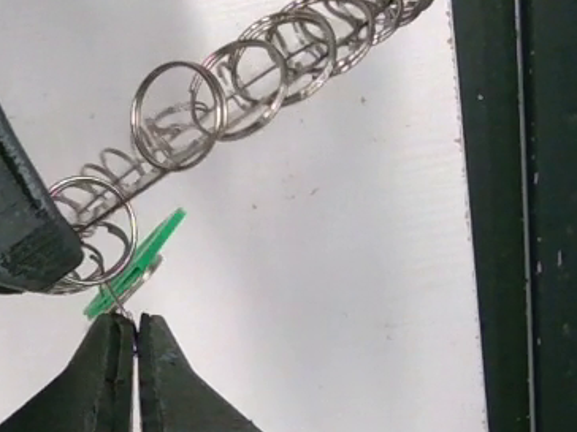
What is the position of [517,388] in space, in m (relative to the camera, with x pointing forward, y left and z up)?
(0.382, -0.115, -0.090)

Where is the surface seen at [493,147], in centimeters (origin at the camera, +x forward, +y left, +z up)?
(34.4, -9.2, 3.1)

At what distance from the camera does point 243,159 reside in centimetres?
34.7

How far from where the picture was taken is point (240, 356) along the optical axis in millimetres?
384

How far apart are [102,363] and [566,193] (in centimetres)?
28.8

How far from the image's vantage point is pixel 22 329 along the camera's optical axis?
0.388 m

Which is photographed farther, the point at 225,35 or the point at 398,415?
the point at 398,415

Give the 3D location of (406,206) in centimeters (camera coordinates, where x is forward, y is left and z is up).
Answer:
(35.1, -5.5, 0.4)

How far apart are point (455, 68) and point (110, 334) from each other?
248 mm

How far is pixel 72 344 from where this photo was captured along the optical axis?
0.389 metres

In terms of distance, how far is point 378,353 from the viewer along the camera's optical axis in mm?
377

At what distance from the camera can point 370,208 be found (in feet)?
1.155

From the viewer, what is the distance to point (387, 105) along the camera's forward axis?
0.336 metres

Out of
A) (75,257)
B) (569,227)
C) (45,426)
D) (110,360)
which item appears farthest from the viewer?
(569,227)

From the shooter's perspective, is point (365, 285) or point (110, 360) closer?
point (110, 360)

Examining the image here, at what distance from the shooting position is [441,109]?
13.18 inches

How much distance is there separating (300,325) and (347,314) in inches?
1.00

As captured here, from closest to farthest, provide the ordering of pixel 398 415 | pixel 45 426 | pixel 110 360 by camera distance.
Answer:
pixel 45 426 < pixel 110 360 < pixel 398 415

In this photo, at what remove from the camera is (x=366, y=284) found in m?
0.365

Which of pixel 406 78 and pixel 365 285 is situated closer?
pixel 406 78

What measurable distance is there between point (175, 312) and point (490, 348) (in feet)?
0.538

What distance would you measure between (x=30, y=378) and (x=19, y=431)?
352 millimetres

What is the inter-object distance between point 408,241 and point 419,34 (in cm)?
9.8
